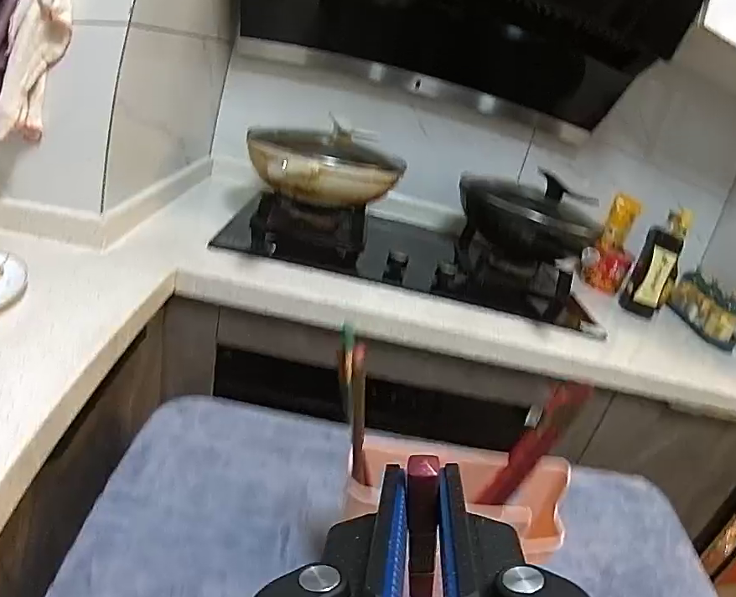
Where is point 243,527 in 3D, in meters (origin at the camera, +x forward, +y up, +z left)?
(0.448, -0.215, 0.123)

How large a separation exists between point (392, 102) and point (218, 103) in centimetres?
43.9

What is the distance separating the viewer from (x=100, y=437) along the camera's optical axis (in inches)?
23.21

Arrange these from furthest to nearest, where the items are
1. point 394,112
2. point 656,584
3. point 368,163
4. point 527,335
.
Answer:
1. point 394,112
2. point 368,163
3. point 527,335
4. point 656,584

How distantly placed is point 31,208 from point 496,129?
3.478ft

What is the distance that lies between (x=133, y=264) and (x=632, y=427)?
0.946 metres

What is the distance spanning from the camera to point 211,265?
80.2 centimetres

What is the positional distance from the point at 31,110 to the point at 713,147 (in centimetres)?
163.3

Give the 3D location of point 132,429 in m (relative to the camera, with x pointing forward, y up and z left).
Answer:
(0.727, -0.194, 0.372)

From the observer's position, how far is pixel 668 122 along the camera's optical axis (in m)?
1.199

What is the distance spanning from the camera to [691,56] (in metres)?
1.002

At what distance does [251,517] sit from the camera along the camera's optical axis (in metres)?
0.462

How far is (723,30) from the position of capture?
0.734 metres

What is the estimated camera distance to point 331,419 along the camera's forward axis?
2.930 feet

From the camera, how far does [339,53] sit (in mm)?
1101

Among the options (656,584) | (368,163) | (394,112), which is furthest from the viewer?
(394,112)

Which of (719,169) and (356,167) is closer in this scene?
(356,167)

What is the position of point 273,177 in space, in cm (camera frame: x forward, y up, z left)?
(91.3, 22.0, 17.3)

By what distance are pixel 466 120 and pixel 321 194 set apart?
529 mm

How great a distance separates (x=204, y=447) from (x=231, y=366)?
1.071ft

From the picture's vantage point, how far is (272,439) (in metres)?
0.573

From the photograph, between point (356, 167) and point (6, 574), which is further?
point (356, 167)
